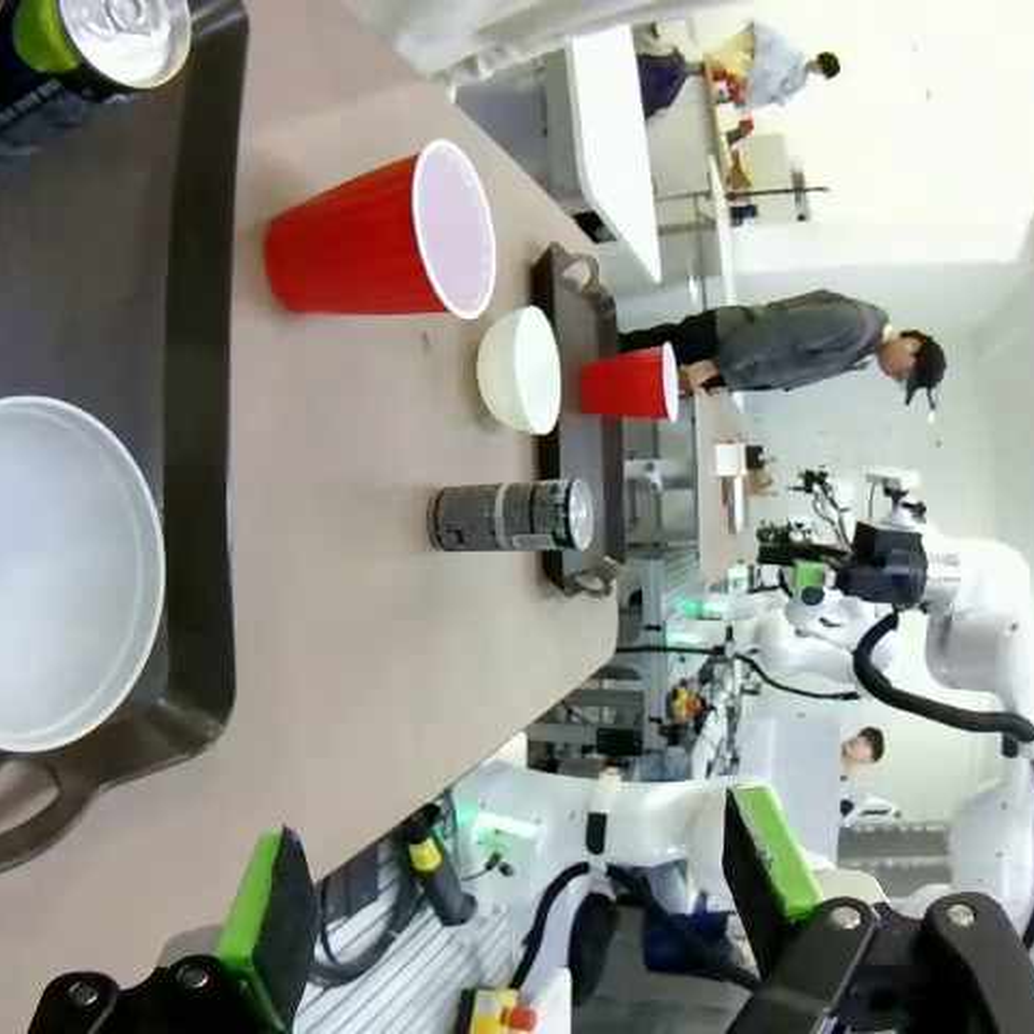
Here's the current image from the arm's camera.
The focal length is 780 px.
If the camera panned left, would the white bowl at <20, 569>'s distance from the centre of the view grow? Format: JSON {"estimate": "no"}
For someone standing in front of the camera and facing it, is the tray at <74, 285> to their left or right? Format: JSON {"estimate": "right"}
